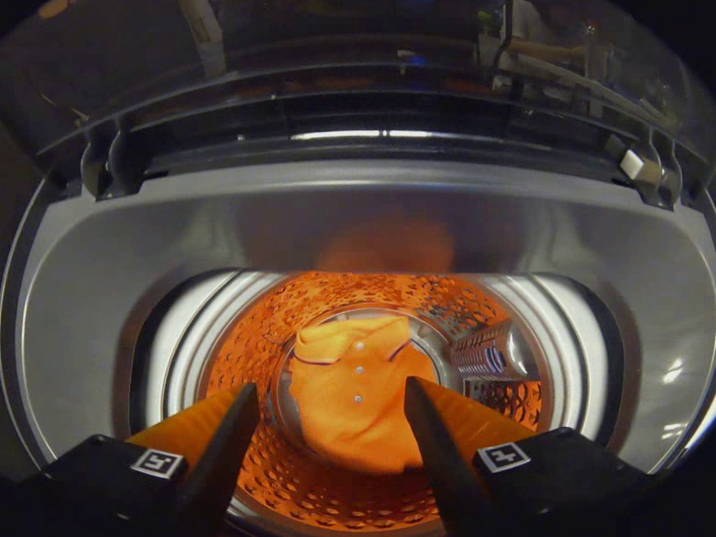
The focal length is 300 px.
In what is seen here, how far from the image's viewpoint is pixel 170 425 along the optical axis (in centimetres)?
8.6

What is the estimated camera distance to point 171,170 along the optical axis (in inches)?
3.45

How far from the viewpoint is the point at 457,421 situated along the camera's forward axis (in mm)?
102

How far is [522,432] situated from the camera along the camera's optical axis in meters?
0.084

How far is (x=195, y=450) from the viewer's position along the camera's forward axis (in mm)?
74

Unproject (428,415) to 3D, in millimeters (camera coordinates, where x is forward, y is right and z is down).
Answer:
(111, 31, 71)

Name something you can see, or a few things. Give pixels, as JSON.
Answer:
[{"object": "washing machine drum", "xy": [286, 479]}]

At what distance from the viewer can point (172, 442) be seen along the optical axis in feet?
0.246

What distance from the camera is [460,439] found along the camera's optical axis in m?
0.088

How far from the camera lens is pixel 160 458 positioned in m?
0.058
